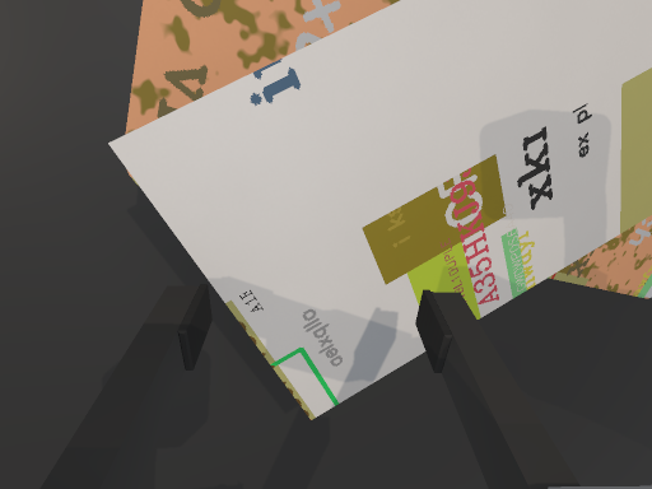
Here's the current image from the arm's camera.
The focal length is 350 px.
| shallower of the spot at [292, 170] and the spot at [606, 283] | The spot at [292, 170]. |
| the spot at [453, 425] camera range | 8.7 inches. |
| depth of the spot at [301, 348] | 4.8 inches. |
